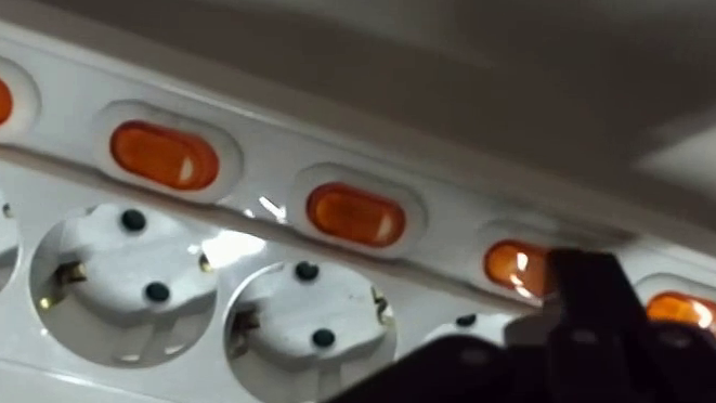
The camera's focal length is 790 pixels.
(1) Along the viewing direction, how far away is the point at (546, 13)? A rough figure will do. Say it as you would aloud.
Solution: one hundred ninety-five millimetres
(2) Quick one: the point at (387, 85) nearer the lens than the point at (9, 112)?
Solution: no
(3) The point at (37, 124) closer than the point at (491, 57)?
Solution: yes
(4) how far the point at (9, 112) from the point at (546, 13)
A rough figure will do. Say it as you would aloud.
Solution: one hundred twenty-three millimetres
(5) Depth to the point at (207, 365), please. A rough figure will do. Say it as you would aloud.
Solution: one hundred eighty-six millimetres
